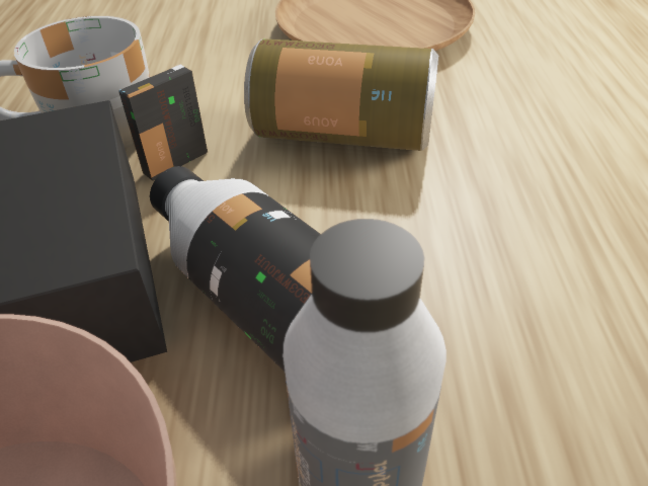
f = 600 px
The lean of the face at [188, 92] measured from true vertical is 0°.
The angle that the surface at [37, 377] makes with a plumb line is 11°.
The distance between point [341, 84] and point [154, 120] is 4.7 inches.
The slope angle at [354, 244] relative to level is 0°.
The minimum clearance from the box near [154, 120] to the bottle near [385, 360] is 8.5 inches.
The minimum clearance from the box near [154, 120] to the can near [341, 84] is 1.2 inches.
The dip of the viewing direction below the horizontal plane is 43°.
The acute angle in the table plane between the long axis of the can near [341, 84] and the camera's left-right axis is 11°.
